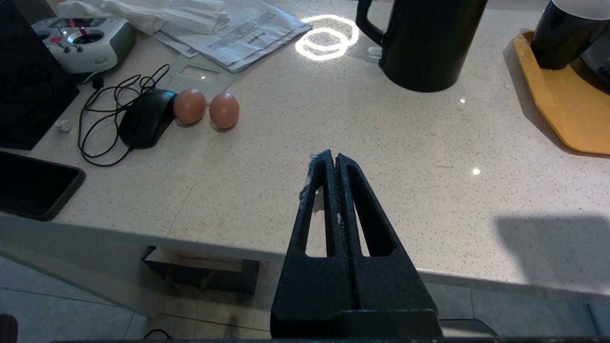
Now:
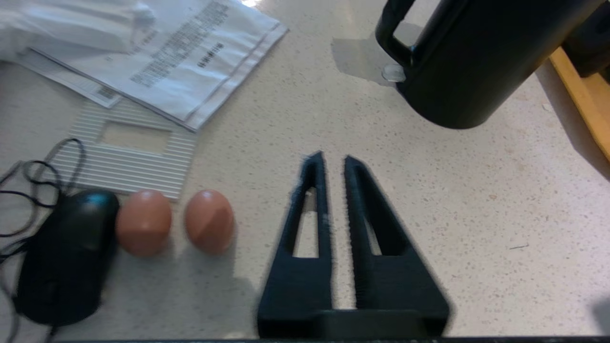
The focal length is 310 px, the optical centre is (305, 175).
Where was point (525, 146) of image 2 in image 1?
[476, 108]
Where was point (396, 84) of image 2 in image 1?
[378, 60]
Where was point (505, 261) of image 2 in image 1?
[426, 171]
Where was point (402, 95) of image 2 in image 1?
[381, 69]
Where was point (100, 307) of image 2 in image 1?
[155, 145]
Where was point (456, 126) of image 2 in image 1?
[417, 88]
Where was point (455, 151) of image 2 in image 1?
[411, 103]
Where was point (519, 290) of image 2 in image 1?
[431, 189]
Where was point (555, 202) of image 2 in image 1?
[489, 145]
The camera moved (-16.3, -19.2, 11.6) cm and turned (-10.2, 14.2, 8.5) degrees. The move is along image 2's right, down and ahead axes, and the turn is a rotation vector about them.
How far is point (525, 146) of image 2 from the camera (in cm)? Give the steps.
Match in image 1: (476, 108)
Lens distortion: small
Without the rotation = (476, 108) rotated by (10.2, -14.2, -8.5) degrees = (378, 38)
Shift in x = 378 - 525 = -147 px
Pixels from centre = 378 - 305 = 73 px
Depth = (focal length * move right - pixels from centre * move ahead) / shift = (310 * (-16.3) - 73 * 11.6) / (-147) = (-5053 - 846.8) / (-147) = -5899.8 / (-147) = 40.1 cm
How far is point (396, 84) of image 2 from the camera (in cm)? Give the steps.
Match in image 1: (378, 60)
Lens distortion: small
Without the rotation = (378, 60) rotated by (10.2, -14.2, -8.5) degrees = (280, -9)
Shift in x = 280 - 396 = -116 px
Pixels from centre = 280 - 305 = -25 px
Depth = (focal length * move right - pixels from centre * move ahead) / shift = (310 * (-16.3) - (-25) * 11.6) / (-116) = (-5053 - (-290)) / (-116) = -4763 / (-116) = 41.1 cm
